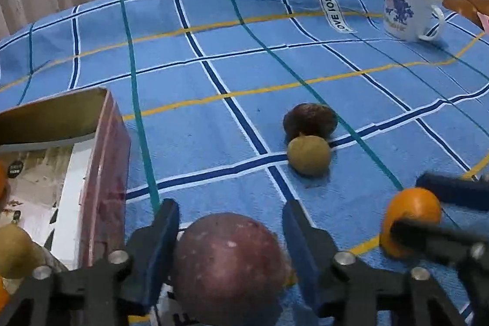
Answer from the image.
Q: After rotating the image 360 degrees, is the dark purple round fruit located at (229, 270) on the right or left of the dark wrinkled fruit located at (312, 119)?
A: left
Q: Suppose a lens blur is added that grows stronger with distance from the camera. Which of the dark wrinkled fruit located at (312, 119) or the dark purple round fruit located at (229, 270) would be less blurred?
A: the dark purple round fruit
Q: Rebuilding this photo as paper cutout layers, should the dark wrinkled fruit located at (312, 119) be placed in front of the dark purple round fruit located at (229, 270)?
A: no
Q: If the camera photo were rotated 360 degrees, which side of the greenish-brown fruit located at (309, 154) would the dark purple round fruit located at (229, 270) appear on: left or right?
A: left
